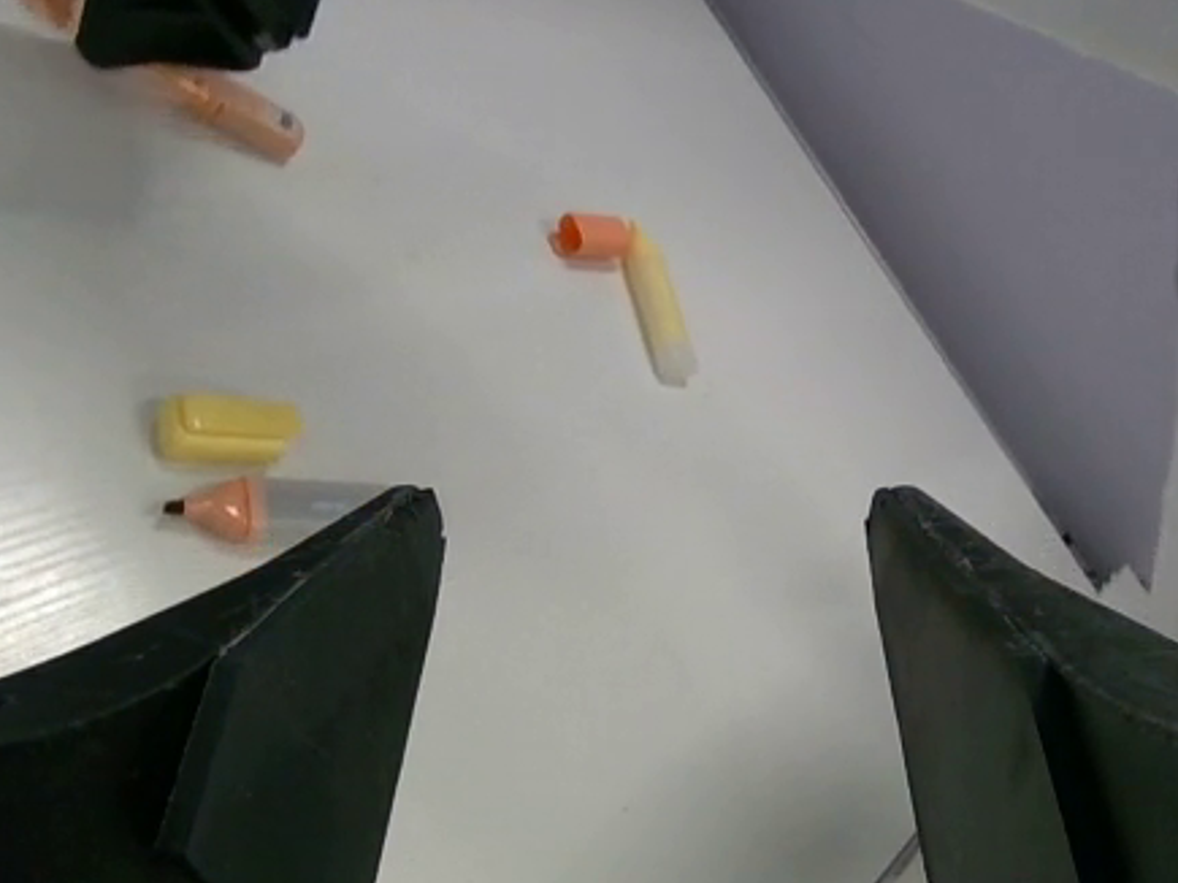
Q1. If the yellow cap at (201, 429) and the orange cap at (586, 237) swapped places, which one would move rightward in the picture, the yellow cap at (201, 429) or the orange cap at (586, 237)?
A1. the yellow cap

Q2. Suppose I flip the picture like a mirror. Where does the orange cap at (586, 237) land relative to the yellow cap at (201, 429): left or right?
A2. left

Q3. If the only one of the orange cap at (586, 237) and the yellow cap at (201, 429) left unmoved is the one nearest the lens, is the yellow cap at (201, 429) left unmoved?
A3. yes

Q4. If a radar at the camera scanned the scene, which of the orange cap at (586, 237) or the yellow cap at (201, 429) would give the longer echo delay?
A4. the orange cap

